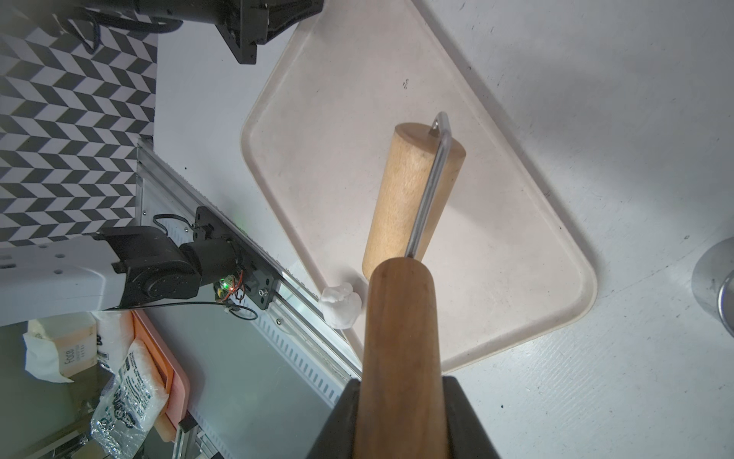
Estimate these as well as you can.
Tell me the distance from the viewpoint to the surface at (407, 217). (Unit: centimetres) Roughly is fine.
14 cm.
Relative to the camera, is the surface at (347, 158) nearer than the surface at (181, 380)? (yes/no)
Yes.
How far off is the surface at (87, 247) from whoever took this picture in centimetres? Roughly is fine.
28 cm.
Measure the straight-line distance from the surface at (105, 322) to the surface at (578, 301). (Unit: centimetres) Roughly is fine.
85 cm.
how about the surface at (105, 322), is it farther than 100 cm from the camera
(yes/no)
No.
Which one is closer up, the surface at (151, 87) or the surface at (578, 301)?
The surface at (578, 301).
